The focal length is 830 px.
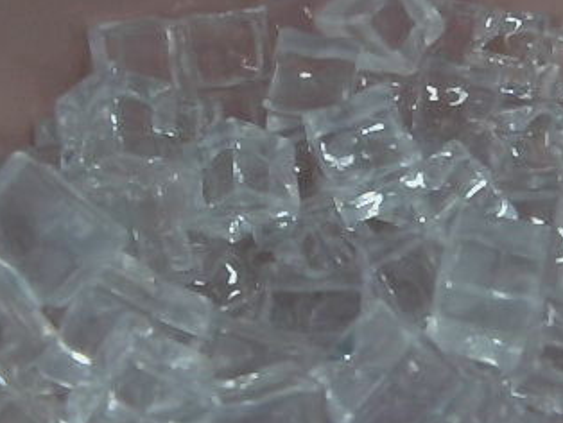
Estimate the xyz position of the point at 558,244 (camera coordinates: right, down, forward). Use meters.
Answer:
(0.062, 0.008, 0.184)

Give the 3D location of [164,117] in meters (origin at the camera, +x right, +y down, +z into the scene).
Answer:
(-0.028, -0.023, 0.206)

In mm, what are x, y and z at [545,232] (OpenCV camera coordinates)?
(58, 5, 179)

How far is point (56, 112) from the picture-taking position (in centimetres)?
20.3

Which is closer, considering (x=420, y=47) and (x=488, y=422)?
(x=488, y=422)

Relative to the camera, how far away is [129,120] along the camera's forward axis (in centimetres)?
20.0

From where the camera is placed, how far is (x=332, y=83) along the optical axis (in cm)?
21.5

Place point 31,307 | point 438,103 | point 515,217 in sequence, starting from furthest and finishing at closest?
point 438,103 → point 515,217 → point 31,307

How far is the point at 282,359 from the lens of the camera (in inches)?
6.82

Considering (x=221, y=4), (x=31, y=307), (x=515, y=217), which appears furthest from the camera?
(x=221, y=4)

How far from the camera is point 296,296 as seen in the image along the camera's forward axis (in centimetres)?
18.3

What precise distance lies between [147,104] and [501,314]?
3.82 inches

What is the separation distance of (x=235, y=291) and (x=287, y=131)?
0.167ft

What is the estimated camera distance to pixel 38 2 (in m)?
0.201

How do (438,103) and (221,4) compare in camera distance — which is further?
(221,4)

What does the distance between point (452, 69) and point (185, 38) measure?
0.070 metres

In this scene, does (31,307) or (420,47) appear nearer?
(31,307)

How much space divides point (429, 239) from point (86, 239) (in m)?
0.073

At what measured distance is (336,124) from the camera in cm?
19.7

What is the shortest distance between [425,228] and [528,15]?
0.261 feet

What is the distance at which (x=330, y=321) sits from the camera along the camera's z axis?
7.19 inches

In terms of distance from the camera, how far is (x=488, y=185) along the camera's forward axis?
0.188 m
